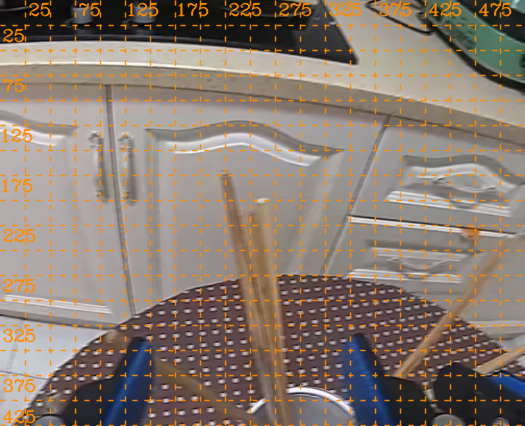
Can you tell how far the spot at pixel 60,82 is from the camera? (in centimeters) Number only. 51.5
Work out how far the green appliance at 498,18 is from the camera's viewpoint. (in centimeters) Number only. 63.0
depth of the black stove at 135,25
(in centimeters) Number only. 57.6
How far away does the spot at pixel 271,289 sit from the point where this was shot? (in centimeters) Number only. 19.1
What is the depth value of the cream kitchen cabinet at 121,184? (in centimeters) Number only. 66.2
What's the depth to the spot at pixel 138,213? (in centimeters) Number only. 71.7
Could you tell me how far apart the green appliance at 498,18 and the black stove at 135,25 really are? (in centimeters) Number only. 62.2
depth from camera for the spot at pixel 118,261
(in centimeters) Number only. 81.6
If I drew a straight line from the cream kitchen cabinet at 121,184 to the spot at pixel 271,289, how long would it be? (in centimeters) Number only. 53.1
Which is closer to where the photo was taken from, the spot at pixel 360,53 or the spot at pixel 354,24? spot at pixel 360,53
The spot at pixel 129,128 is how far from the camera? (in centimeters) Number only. 58.9
